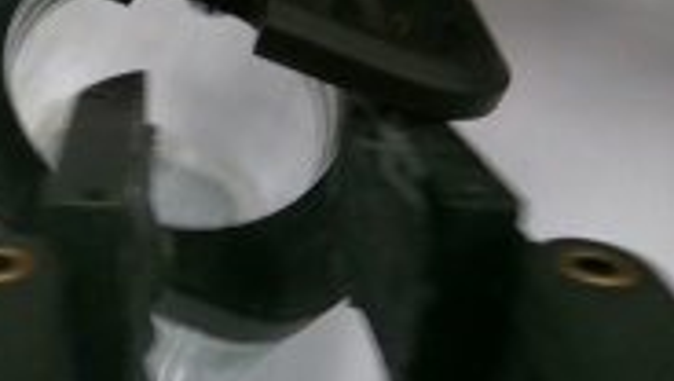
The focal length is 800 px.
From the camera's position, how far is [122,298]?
0.247 feet

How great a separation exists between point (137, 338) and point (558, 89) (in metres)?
0.22

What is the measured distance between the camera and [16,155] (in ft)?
0.30

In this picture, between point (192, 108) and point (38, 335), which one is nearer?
point (38, 335)

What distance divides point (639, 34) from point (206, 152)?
16.6 cm

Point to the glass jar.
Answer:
(177, 144)

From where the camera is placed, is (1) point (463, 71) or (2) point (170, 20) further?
(2) point (170, 20)

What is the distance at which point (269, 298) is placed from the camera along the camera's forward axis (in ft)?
0.33

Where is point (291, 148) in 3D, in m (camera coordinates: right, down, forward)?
(-0.014, -0.012, 0.225)

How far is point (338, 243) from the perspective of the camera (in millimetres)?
103

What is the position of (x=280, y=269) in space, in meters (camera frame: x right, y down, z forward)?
(-0.007, 0.010, 0.101)

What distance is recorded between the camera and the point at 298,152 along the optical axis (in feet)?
0.74

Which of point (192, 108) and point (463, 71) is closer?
point (463, 71)

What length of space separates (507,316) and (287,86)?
160 mm

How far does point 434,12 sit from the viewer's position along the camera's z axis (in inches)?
4.22

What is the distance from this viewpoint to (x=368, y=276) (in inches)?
3.77

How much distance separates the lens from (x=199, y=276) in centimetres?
9.5

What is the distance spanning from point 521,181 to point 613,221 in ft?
0.10
